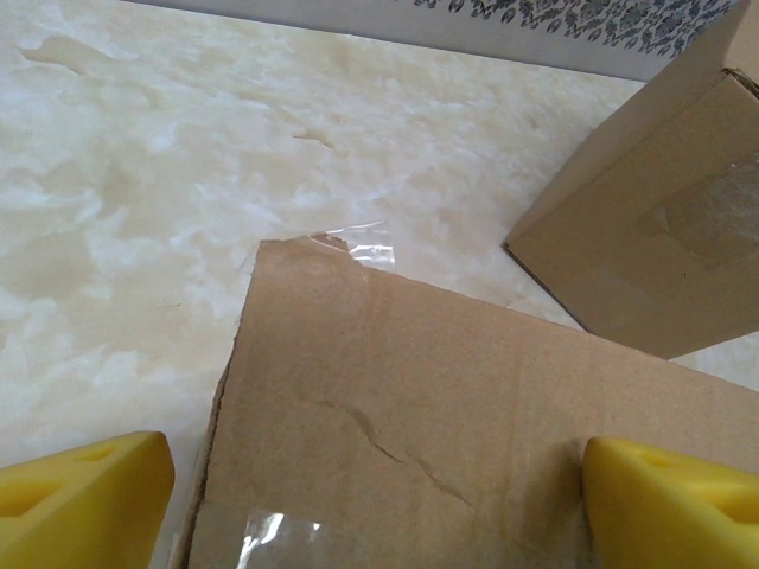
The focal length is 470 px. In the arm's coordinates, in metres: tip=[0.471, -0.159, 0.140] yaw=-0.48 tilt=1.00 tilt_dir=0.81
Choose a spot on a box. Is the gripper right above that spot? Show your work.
Box: at (638, 237)
Spot straight below the gripper: (375, 458)
Gap right in the image ≈ 0.196 m
Gap up in the image ≈ 0.144 m
Image right, in the arm's axes = (cos(yaw), sin(yaw)) = (cos(-0.48), sin(-0.48)) = (0.887, -0.462)
Image up, in the arm's axes = (-sin(yaw), cos(yaw)) = (0.462, 0.887)
Move = gap right × image right + gap up × image up = 0.196 × (0.887, -0.462) + 0.144 × (0.462, 0.887) = (0.240, 0.037) m
Goal = tip + move = (0.471, -0.159) + (0.240, 0.037) = (0.711, -0.122) m
Distance to move = √(0.240² + 0.037²) = 0.243 m
Lined up (within 0.02 m)? 0.243 ≥ 0.02, so no
